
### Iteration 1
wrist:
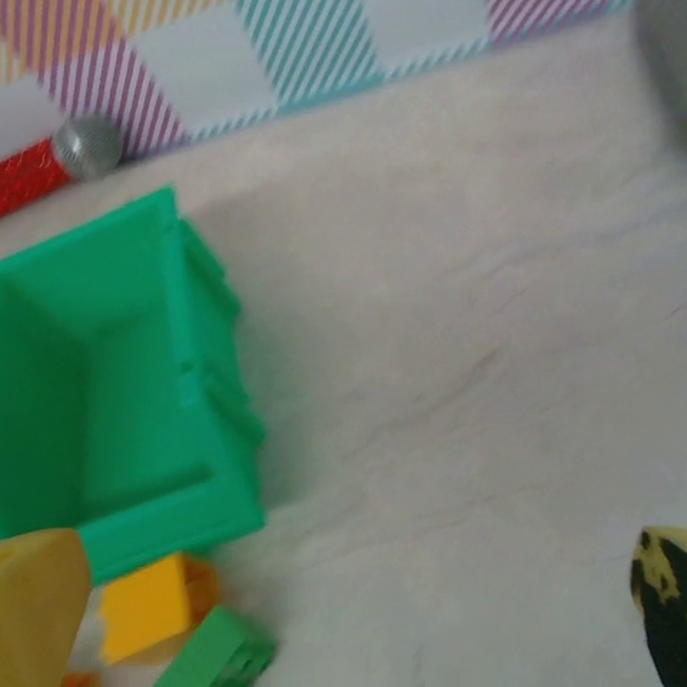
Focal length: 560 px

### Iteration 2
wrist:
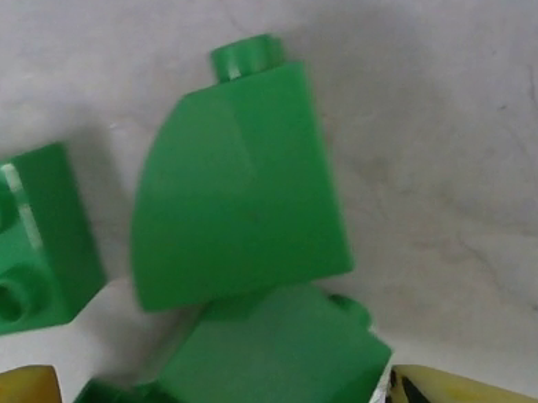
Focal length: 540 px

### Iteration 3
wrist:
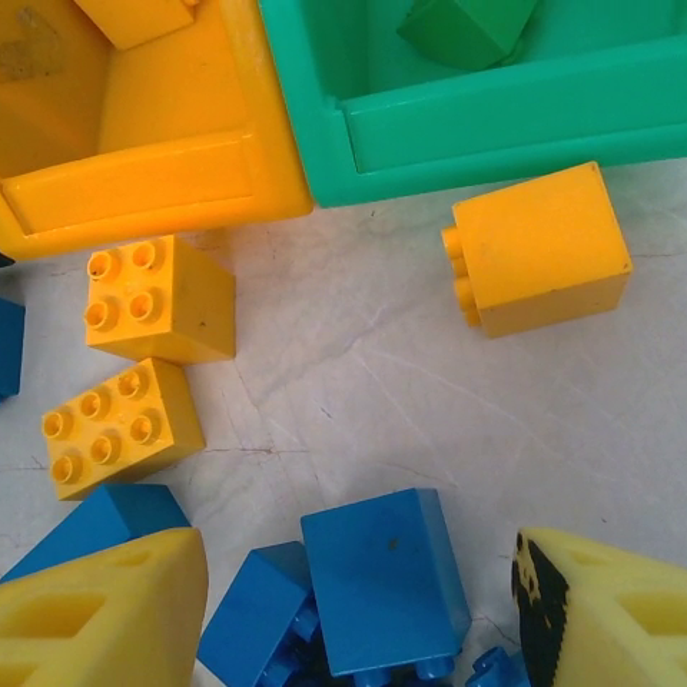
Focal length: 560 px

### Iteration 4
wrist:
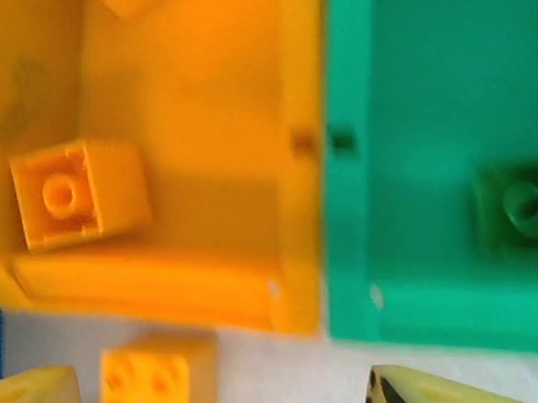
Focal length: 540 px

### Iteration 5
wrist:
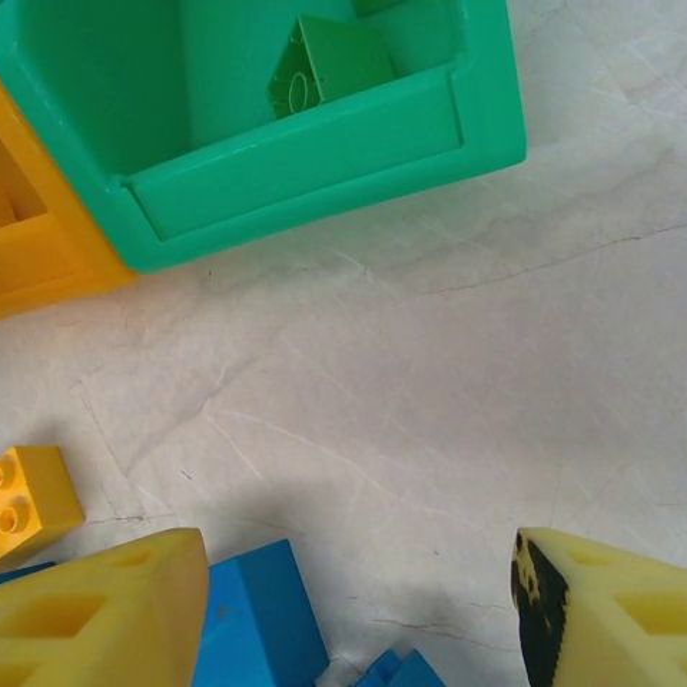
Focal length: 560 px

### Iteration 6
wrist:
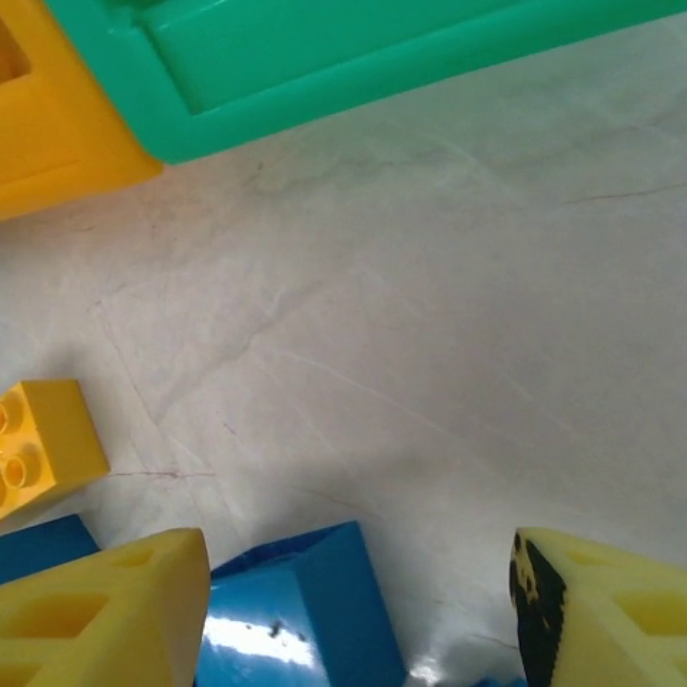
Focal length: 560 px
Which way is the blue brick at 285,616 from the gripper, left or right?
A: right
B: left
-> B
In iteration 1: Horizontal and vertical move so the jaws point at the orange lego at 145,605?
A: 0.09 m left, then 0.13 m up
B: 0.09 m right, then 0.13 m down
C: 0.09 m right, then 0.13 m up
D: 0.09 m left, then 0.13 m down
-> D
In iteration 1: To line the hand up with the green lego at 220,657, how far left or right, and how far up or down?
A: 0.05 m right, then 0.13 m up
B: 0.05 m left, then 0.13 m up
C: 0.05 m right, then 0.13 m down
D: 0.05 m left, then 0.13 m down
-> D
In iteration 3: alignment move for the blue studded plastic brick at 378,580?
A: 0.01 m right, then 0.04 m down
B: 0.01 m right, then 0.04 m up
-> A
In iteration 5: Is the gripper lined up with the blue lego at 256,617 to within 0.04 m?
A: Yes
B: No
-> B
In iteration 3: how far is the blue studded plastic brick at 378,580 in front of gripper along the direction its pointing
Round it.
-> 0.03 m
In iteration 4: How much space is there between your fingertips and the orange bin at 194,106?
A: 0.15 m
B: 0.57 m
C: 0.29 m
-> A
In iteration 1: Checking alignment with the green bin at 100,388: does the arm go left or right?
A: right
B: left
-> B
